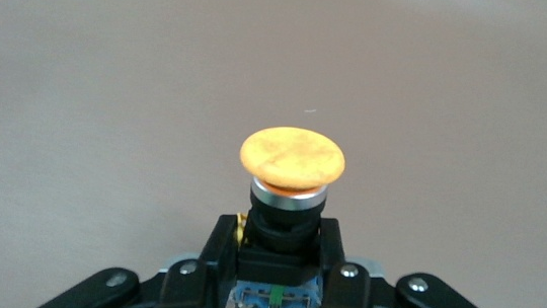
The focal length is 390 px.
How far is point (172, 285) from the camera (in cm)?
10.9
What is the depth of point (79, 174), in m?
0.27
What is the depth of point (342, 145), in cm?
29.7
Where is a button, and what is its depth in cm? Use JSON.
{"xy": [293, 158], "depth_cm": 13.7}
